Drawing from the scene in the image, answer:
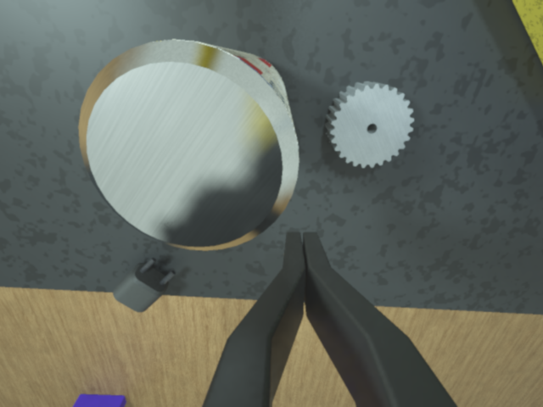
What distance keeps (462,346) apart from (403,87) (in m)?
1.482

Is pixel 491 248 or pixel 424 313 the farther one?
pixel 424 313

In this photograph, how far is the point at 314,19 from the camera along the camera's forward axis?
16.6cm

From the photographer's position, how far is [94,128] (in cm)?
6.4

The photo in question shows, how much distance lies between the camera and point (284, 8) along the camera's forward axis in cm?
16.4

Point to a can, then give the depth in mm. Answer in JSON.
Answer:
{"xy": [190, 142], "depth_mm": 64}

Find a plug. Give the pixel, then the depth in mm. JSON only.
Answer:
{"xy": [142, 287], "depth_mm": 232}

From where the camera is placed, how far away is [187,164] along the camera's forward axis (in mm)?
67

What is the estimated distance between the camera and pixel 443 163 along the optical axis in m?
0.203

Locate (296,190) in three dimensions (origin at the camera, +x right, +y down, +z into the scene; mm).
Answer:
(20, -10, 216)

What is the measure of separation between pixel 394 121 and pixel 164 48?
0.147 m

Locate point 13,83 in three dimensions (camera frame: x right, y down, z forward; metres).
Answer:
(-0.164, -0.076, 0.187)

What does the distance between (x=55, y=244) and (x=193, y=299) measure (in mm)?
958

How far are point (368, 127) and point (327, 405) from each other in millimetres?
1689

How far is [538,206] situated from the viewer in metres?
0.216

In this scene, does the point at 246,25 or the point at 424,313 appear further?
the point at 424,313

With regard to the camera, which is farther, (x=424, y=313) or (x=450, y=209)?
(x=424, y=313)

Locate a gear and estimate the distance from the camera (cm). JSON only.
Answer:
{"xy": [366, 112], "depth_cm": 16.6}

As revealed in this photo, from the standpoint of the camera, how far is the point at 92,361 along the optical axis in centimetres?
131.3

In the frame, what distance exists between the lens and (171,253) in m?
0.245
